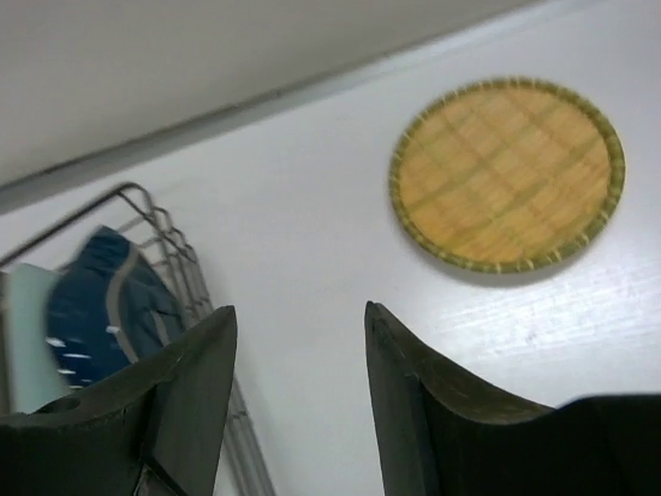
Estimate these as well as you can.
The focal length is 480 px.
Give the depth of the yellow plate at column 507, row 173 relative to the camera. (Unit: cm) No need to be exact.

40 centimeters

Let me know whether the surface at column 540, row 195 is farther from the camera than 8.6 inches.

yes

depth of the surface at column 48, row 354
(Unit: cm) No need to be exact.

29 centimeters

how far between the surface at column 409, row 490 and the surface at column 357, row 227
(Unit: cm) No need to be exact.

35 centimeters

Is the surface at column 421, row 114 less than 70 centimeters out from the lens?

yes

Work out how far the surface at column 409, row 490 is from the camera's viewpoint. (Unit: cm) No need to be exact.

8 centimeters

